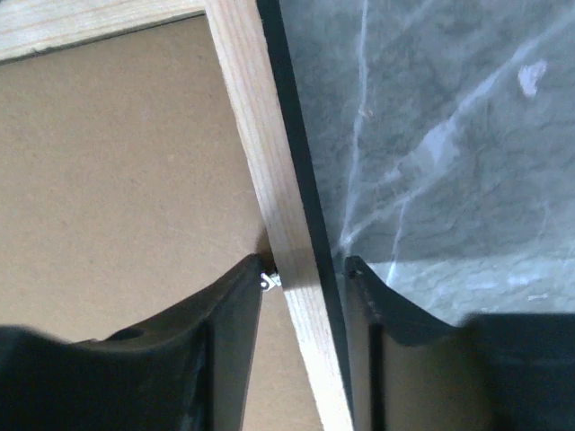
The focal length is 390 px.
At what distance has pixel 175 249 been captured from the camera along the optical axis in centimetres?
16.7

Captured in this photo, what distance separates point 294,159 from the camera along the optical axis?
0.123m

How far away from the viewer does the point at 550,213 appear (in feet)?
0.408

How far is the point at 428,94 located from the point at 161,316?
98 millimetres

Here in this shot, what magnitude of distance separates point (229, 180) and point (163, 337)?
8.1cm

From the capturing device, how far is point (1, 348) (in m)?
0.035

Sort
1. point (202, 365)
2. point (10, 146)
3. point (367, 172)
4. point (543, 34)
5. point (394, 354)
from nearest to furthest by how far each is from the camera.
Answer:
1. point (394, 354)
2. point (202, 365)
3. point (543, 34)
4. point (367, 172)
5. point (10, 146)

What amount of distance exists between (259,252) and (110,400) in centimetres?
10.8

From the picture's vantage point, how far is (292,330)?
0.560 feet

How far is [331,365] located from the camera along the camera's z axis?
0.507 feet

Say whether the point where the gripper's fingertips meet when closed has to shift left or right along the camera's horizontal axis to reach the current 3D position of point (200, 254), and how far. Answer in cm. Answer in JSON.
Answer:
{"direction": "left", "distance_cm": 4.2}

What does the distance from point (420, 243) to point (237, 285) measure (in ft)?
0.239

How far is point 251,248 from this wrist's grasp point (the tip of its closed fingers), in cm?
2.3

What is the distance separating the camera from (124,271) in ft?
0.593

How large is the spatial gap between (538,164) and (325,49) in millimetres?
77

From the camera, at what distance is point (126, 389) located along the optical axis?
5.2cm

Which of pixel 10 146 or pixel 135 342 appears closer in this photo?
pixel 135 342

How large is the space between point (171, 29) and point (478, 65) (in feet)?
0.315

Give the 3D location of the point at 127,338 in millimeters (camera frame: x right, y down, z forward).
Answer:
(-29, 22, 73)

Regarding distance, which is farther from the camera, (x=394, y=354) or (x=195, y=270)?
(x=195, y=270)

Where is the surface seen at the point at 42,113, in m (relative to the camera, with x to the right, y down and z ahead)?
(-0.092, -0.039, 0.154)

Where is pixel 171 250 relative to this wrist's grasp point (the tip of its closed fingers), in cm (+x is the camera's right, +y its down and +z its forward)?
(-5.5, -0.3, 1.9)

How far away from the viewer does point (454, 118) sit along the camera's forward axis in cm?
11.9

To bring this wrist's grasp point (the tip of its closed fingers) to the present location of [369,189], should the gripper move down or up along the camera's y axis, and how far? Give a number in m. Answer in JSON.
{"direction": "up", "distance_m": 0.028}

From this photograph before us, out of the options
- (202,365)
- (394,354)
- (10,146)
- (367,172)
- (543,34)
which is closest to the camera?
(394,354)

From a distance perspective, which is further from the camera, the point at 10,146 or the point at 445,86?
the point at 10,146

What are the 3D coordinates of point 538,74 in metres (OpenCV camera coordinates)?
(0.073, -0.041, 0.107)
